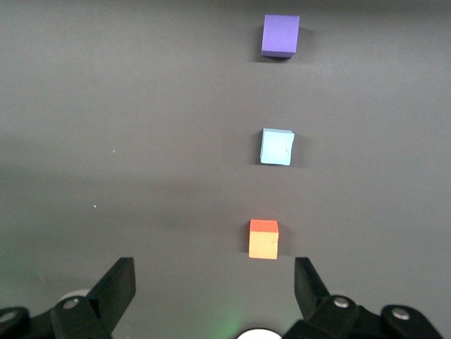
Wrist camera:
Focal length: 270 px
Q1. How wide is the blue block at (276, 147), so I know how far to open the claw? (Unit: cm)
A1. 6.3 cm

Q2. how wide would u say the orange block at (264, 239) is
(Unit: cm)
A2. 6.2 cm or so.

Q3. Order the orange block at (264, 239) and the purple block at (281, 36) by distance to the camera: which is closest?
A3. Should be the purple block.

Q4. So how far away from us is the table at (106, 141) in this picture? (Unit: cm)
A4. 62.3 cm, roughly.

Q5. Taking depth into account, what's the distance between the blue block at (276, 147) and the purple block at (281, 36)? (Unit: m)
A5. 0.203 m or so.

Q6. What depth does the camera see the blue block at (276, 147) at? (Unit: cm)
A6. Roughly 54.5 cm.

